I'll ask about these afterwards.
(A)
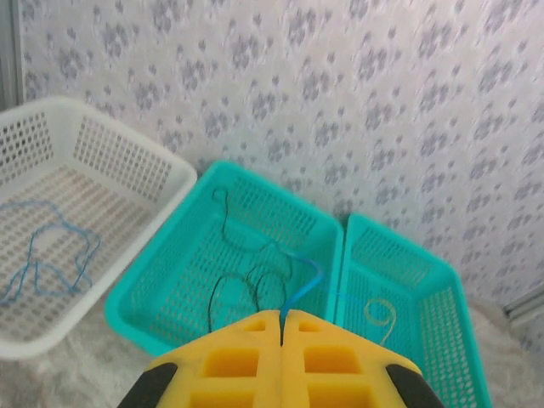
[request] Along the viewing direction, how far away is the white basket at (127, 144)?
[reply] 54.5 centimeters
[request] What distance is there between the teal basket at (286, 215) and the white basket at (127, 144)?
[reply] 29.8 centimeters
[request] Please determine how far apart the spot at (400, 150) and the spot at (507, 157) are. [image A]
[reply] 19.2 centimeters
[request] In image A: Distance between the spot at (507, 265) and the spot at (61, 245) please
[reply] 90.8 centimeters
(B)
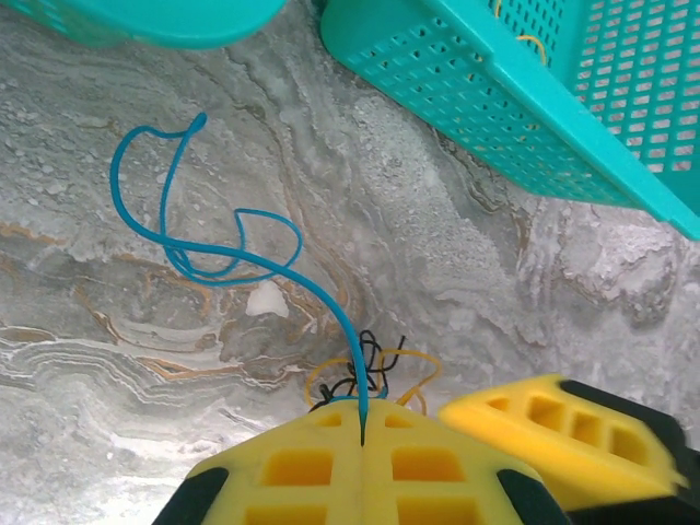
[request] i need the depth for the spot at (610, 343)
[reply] 37.6 centimeters
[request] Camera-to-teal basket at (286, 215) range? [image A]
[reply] 62.4 centimeters
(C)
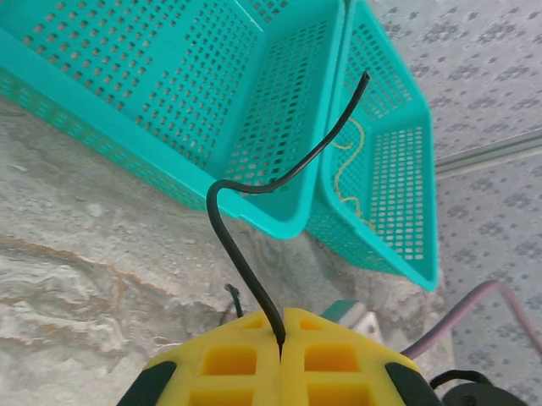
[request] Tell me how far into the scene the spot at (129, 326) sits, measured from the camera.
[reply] 24.6 centimeters
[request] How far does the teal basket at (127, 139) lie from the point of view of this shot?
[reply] 16.7 centimeters
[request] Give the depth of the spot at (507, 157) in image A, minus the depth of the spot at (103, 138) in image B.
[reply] 41.2 centimeters
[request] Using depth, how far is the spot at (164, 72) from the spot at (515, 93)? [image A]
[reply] 53.6 centimeters
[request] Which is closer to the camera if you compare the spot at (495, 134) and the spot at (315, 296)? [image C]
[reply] The spot at (315, 296)
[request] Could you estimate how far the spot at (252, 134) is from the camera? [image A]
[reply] 56.9 centimeters
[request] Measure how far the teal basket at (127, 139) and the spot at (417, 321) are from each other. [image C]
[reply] 60.1 centimeters
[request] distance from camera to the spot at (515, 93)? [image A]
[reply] 50.5 centimeters
